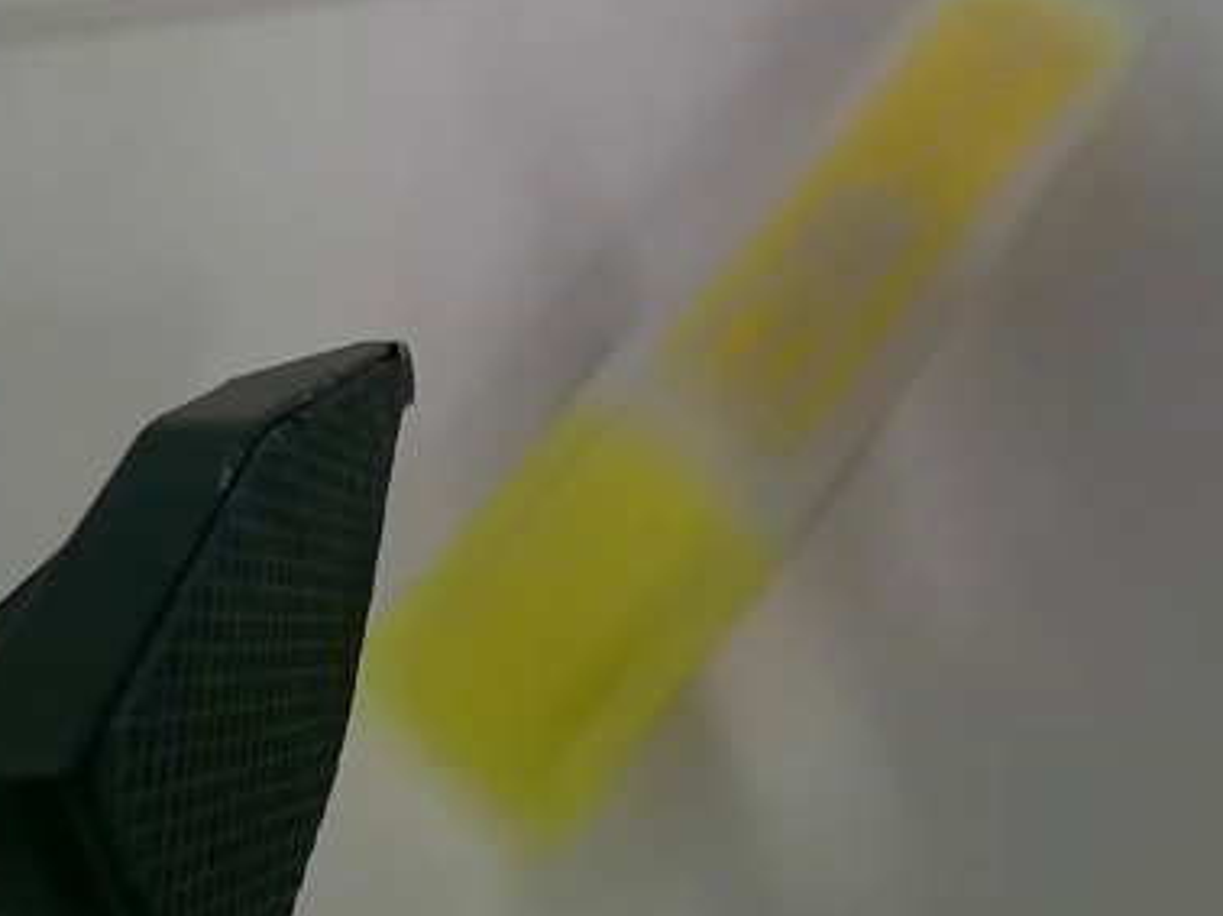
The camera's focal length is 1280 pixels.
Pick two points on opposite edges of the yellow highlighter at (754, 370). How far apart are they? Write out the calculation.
Physical size ≈ 2.6 cm
Opposite edges: (675, 308), (855, 451)
Size in the image = √((855 − 675)² + (451 − 308)²) = 230 px
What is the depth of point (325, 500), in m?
0.084
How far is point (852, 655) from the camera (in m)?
0.128
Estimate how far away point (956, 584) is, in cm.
13.1
